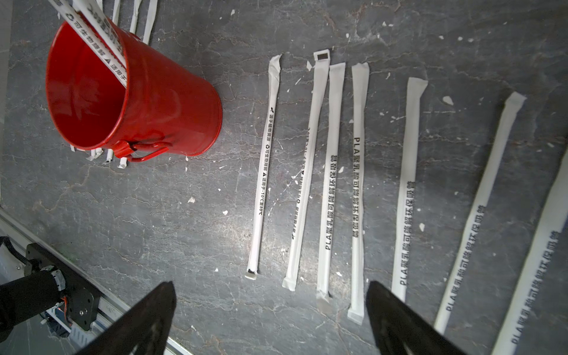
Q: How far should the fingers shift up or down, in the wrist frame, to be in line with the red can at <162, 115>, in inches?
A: up 2.3 inches
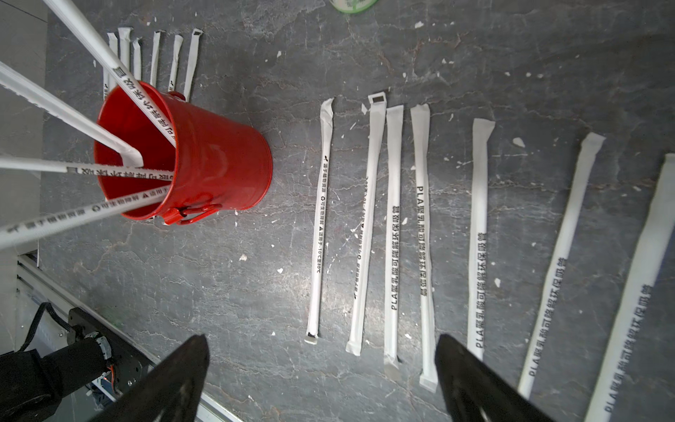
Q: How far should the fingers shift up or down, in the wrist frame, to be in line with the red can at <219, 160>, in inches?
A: up 1.4 inches
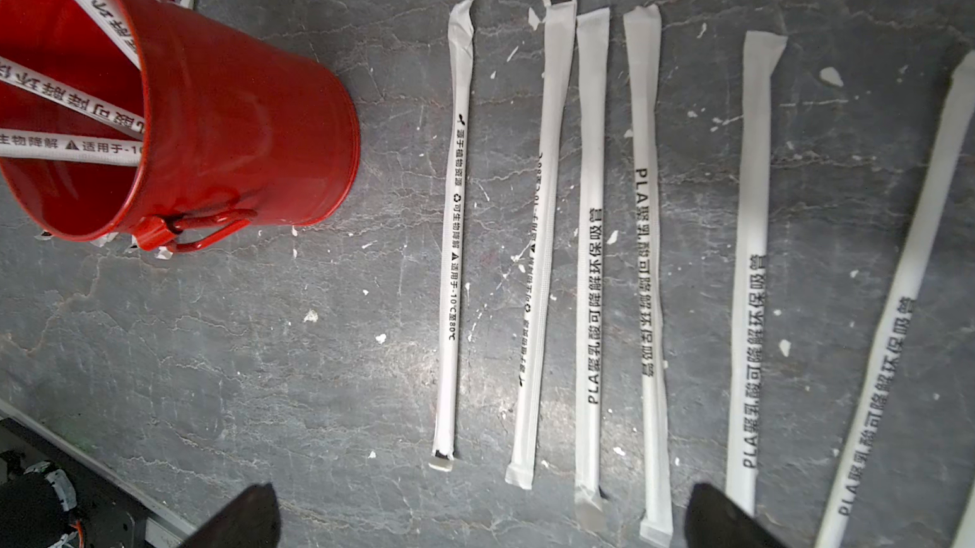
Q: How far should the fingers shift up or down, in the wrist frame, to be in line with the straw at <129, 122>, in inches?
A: up 2.3 inches
